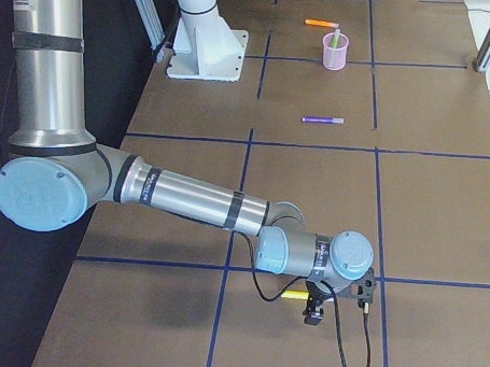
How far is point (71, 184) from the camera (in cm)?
56.6
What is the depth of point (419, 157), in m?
1.222
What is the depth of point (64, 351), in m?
0.913
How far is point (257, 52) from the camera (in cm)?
150.0
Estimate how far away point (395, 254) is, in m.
1.041
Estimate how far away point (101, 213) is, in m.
1.112
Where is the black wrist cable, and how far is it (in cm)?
(255, 286), 100.0 cm
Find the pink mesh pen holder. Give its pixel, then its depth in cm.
(334, 52), 140.8 cm
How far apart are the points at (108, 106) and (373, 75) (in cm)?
92.4
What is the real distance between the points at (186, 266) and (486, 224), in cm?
81.1
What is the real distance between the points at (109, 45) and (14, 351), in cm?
90.9
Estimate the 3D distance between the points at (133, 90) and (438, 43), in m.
1.187
